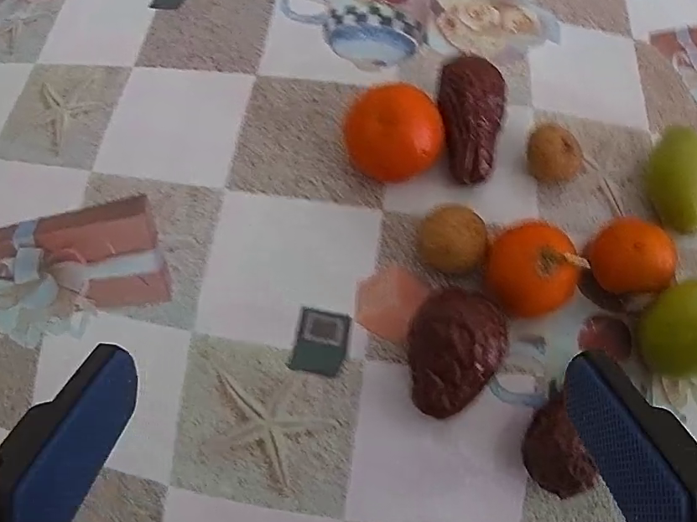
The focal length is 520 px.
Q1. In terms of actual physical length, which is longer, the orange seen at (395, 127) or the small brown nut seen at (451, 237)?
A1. The orange.

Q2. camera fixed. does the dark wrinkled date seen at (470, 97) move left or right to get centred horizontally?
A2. Left.

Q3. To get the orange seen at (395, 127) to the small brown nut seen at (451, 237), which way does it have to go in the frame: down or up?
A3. Down.

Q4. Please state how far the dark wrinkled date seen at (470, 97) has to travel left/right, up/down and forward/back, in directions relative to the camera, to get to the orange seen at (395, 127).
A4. Left: 3.1 centimetres / down: 1.4 centimetres / back: 0.8 centimetres.

